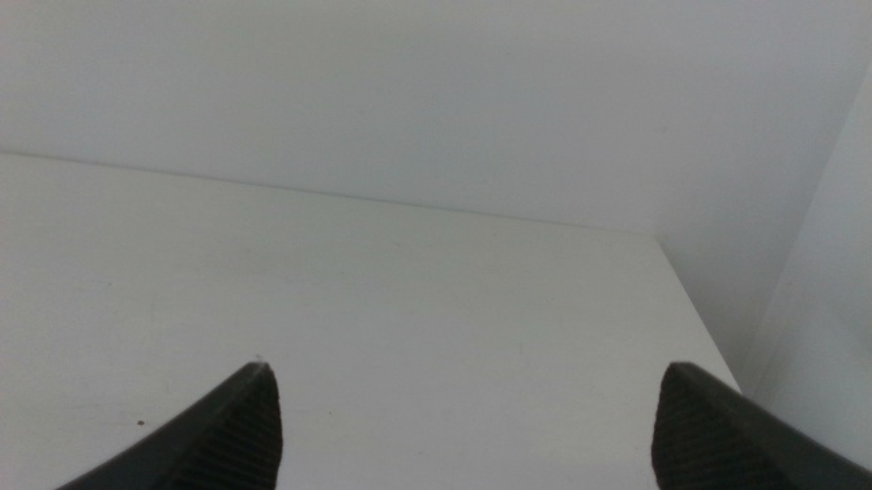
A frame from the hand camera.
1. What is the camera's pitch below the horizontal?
approximately 26°
